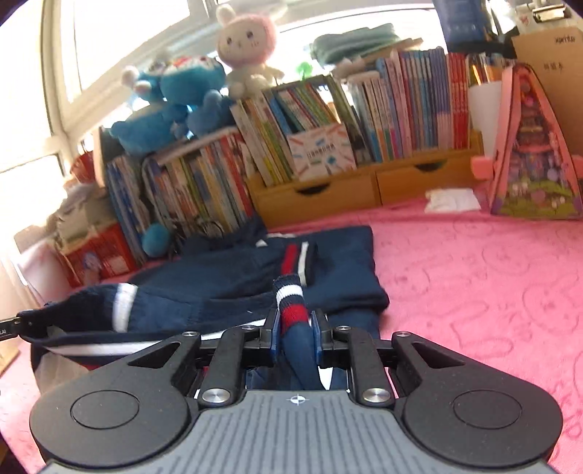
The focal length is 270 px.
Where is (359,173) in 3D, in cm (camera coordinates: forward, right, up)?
(49.9, 11.7, 14.7)

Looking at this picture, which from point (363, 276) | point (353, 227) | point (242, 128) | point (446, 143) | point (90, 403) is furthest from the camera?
point (242, 128)

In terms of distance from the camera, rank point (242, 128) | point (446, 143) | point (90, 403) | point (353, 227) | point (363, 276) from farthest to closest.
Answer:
point (242, 128) > point (446, 143) > point (353, 227) > point (363, 276) > point (90, 403)

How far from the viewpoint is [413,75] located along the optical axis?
0.431 meters

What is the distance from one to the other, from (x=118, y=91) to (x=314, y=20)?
0.633 meters

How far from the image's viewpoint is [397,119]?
468 millimetres

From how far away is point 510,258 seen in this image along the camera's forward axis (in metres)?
0.256

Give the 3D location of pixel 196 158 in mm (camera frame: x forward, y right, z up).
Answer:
(573, -231, 211)

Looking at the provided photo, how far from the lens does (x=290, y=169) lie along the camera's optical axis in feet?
1.908

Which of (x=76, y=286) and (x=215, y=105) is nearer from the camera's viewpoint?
(x=215, y=105)

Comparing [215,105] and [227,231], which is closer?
[215,105]

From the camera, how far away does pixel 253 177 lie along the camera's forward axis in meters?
0.569

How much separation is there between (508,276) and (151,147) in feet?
2.329

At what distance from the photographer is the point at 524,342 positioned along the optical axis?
157mm

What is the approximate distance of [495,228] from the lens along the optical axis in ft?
1.056

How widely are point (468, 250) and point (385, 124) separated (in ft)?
0.984

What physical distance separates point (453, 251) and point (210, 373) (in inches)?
13.17

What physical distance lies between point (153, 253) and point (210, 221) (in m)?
0.159

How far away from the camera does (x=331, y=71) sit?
48.0 cm

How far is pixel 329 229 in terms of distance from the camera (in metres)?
0.414

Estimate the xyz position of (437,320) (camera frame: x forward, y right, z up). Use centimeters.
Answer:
(22.2, 12.8, -6.4)

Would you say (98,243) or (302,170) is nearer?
(302,170)

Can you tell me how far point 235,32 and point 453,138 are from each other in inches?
21.22
